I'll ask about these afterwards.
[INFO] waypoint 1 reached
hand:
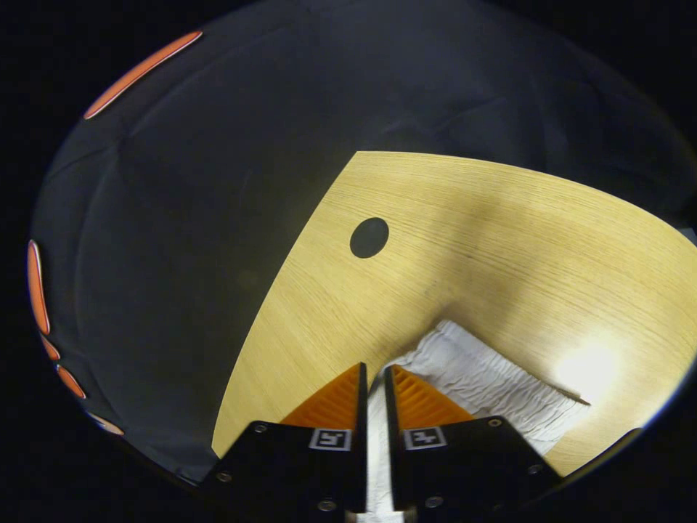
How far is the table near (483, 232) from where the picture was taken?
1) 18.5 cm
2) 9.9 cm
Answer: 1
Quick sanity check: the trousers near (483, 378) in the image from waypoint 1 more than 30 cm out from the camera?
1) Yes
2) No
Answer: 2
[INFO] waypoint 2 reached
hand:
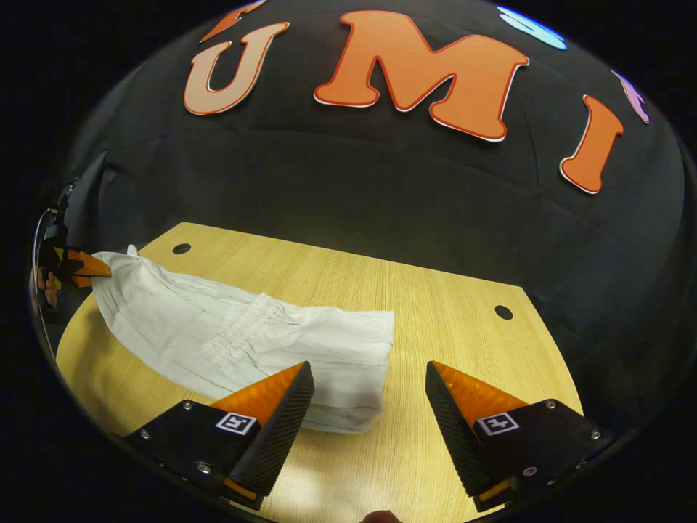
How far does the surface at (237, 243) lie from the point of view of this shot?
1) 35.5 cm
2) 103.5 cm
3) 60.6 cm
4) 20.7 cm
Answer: 3
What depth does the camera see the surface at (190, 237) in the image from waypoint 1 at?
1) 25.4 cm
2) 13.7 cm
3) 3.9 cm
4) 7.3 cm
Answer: 1
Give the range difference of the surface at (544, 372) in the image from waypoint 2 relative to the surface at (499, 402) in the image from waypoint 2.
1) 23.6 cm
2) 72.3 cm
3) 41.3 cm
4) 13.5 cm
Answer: 1
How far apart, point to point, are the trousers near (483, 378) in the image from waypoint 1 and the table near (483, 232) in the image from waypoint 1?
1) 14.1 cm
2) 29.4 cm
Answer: 1
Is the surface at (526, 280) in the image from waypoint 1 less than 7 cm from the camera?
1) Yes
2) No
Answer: 2
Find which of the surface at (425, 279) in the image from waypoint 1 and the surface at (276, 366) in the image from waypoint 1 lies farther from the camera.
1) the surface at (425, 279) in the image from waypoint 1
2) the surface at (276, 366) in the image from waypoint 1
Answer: 2
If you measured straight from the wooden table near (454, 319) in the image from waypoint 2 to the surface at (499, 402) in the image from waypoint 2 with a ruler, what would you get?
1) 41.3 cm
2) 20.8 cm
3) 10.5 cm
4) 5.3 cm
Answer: 1
